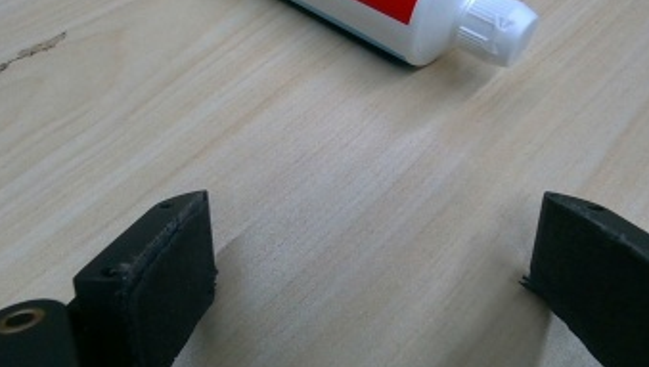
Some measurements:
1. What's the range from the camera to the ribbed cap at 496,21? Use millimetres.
Roughly 115mm
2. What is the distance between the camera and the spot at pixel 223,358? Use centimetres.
Roughly 9.8cm
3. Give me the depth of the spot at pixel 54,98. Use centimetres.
Roughly 13.5cm
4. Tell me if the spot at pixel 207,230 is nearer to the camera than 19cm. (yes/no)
Yes
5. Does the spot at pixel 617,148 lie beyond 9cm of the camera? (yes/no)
Yes
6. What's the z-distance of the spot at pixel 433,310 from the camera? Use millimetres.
Roughly 101mm
